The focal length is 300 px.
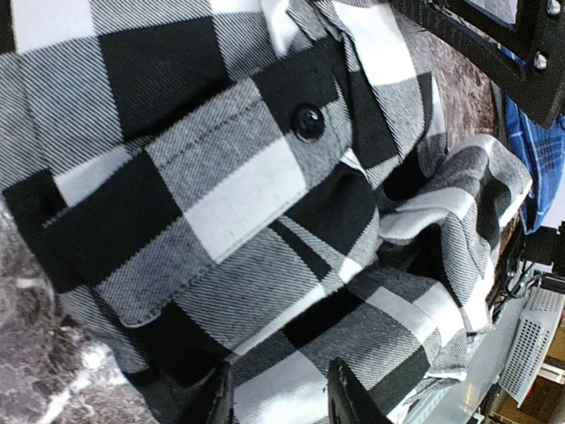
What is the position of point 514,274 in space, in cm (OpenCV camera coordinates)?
(37.4, 9.5, 36.4)

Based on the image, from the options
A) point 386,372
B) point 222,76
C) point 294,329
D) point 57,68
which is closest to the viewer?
point 57,68

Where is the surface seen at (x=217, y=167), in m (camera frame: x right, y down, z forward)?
(-0.017, -0.014, 0.091)

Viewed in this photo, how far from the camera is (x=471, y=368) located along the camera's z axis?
14.53 inches

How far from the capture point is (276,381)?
0.114 meters

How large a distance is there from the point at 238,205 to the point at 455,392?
18.51 inches

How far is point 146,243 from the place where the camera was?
0.271 feet

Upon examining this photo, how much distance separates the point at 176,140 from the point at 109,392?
10.6 centimetres

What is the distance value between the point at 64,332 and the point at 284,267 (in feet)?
0.285

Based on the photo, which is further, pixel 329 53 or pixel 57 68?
pixel 329 53

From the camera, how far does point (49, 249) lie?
0.236 feet

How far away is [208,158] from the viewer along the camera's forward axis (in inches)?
3.53

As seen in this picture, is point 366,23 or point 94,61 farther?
point 366,23

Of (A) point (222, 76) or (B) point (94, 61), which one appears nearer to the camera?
(B) point (94, 61)

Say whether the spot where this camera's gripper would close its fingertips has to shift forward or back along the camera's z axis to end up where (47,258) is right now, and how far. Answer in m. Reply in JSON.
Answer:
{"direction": "back", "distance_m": 0.020}

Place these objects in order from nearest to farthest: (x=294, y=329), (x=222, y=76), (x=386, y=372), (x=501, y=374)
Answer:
(x=222, y=76), (x=386, y=372), (x=294, y=329), (x=501, y=374)

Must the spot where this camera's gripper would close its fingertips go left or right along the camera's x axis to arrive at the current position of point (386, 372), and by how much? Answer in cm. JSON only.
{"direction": "right", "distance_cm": 4.5}

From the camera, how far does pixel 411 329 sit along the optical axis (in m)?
0.115

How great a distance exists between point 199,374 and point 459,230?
117mm

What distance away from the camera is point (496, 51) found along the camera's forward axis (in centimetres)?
8.3

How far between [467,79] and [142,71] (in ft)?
0.880

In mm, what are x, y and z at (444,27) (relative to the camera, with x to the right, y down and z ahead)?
(67, -73, 91)

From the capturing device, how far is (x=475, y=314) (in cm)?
12.1

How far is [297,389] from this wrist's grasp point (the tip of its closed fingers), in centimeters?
2.5

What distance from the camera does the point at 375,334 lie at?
11.8 cm

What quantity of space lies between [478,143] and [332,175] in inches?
3.74

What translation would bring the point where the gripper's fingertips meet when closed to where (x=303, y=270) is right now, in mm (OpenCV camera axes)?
(7, -34, 11)
